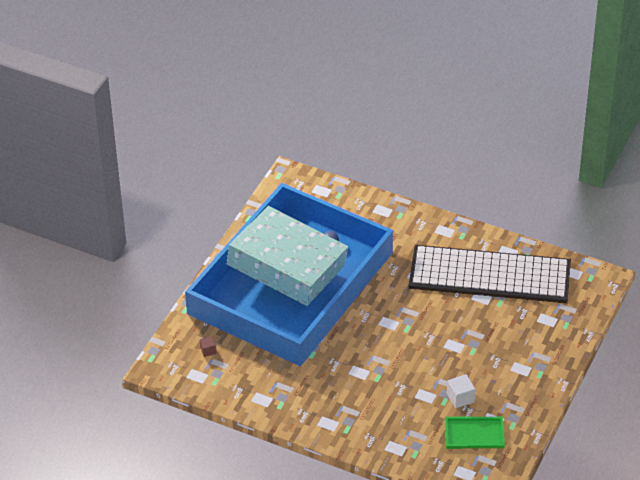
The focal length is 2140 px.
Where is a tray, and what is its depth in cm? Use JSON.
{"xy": [474, 433], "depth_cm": 452.7}
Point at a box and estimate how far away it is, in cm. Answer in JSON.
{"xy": [287, 255], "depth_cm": 473.7}
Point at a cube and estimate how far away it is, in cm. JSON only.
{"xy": [460, 391], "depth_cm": 455.3}
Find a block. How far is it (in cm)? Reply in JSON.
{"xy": [208, 346], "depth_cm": 466.9}
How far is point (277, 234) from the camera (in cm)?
478.3
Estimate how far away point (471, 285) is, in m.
4.808
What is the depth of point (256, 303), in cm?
479.2
